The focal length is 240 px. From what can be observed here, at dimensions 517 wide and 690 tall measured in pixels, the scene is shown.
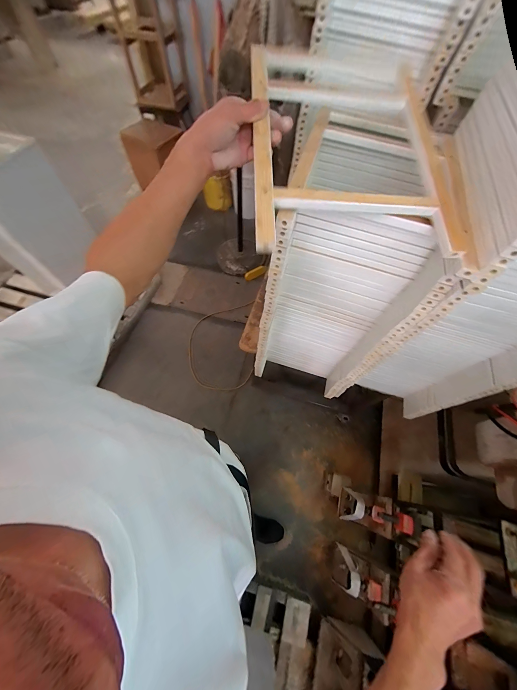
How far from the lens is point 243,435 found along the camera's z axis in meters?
1.499

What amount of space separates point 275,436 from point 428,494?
0.888 metres

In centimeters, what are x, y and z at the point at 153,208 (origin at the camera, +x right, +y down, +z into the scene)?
(-15.4, -20.1, 35.6)

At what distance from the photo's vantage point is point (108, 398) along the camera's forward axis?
27.1 centimetres

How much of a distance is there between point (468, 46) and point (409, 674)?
3.199ft

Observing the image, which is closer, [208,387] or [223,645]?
[223,645]

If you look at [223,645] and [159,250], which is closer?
[223,645]

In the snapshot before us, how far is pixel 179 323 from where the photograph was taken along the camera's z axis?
1.854 metres

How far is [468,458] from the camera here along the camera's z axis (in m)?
0.823

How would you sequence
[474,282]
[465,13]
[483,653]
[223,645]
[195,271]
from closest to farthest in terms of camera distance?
1. [223,645]
2. [474,282]
3. [465,13]
4. [483,653]
5. [195,271]

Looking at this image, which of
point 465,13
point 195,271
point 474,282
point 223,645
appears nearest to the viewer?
point 223,645

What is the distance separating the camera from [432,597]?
1.026 ft

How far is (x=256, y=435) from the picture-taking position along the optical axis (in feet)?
4.928

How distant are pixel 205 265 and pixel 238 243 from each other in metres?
0.360

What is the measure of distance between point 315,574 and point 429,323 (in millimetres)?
1425

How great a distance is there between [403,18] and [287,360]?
0.878 meters

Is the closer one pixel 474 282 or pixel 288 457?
pixel 474 282

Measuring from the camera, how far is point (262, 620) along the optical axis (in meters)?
1.036

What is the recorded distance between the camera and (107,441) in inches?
8.40

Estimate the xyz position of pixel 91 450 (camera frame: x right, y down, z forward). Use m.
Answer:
(-0.135, 0.085, 0.195)

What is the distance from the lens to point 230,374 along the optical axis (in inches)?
65.10

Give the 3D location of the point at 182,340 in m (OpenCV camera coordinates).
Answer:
(-0.562, -0.034, 1.782)

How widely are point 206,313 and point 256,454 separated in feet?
3.612
